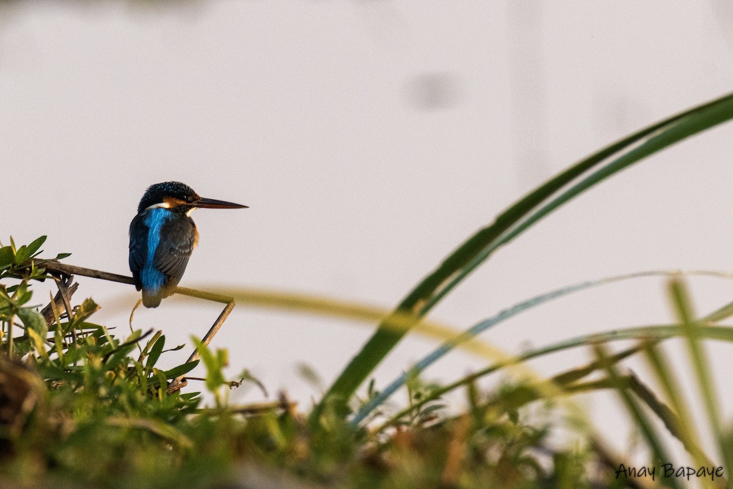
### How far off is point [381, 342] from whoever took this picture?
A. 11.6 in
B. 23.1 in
B

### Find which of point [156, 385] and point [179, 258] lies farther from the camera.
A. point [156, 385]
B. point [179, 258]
B

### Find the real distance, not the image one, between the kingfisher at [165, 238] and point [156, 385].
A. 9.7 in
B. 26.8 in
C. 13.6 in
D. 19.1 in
B

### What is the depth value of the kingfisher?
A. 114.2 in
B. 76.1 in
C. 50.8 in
C

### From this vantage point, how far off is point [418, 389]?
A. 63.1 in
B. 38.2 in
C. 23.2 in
C

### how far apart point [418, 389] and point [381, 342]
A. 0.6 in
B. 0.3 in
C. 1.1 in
C

